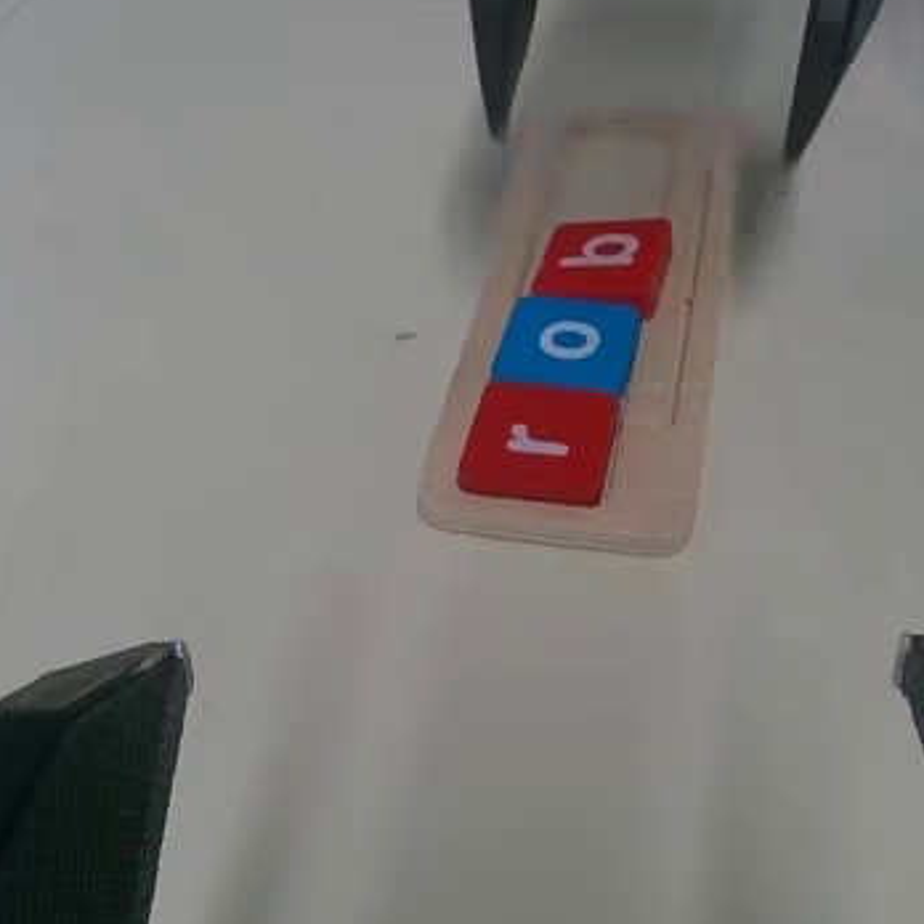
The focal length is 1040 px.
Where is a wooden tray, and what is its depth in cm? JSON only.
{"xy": [622, 163], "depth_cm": 32.5}
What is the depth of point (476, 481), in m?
0.243
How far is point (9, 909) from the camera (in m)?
0.065
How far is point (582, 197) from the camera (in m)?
0.315
